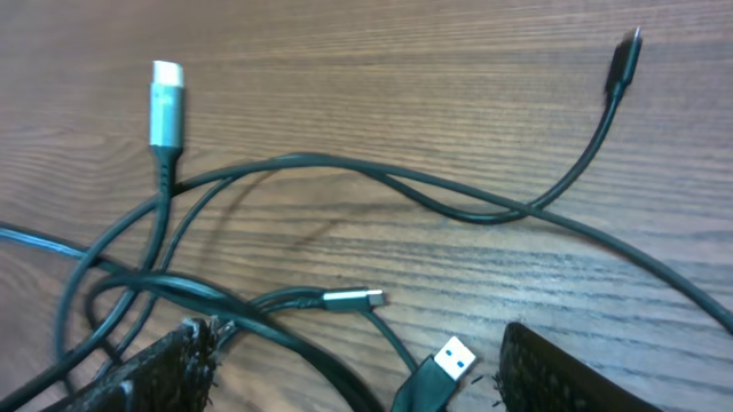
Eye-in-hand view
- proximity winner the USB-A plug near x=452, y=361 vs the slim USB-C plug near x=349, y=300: The USB-A plug.
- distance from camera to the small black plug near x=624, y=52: 174 millimeters.
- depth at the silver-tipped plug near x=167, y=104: 129 millimeters.
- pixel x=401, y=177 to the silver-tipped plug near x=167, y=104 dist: 118 millimeters.
